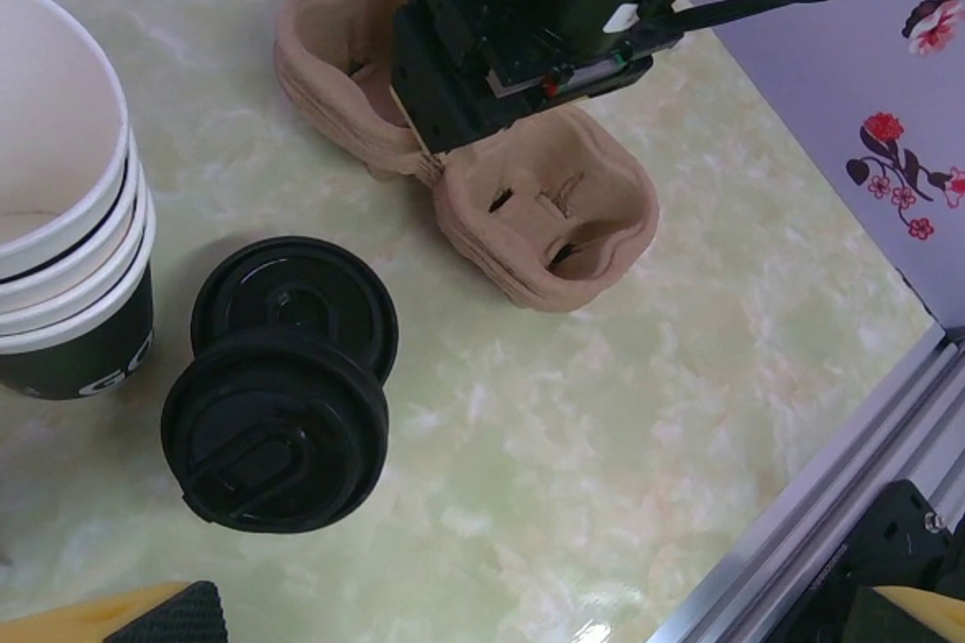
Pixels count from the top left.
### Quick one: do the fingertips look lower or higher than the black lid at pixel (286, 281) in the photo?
Lower

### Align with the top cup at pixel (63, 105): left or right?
Left

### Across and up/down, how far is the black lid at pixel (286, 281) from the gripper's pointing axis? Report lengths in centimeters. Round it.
11cm to the left and 3cm down

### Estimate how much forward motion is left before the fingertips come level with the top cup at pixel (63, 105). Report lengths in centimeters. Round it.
12cm

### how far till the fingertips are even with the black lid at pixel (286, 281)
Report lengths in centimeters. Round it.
20cm

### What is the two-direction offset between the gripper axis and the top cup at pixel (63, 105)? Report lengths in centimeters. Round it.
13cm to the left and 5cm up

